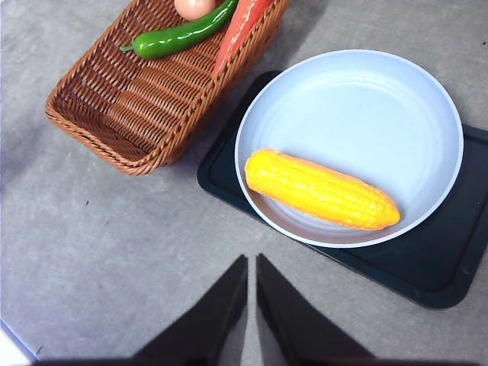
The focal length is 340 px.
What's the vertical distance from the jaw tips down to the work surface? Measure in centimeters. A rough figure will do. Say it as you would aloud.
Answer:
Nineteen centimetres
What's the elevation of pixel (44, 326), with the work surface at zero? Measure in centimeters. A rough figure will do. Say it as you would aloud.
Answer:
Zero centimetres
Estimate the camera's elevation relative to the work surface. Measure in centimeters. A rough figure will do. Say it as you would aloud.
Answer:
Thirty-one centimetres
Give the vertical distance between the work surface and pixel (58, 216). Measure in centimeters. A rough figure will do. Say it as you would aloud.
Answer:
Zero centimetres
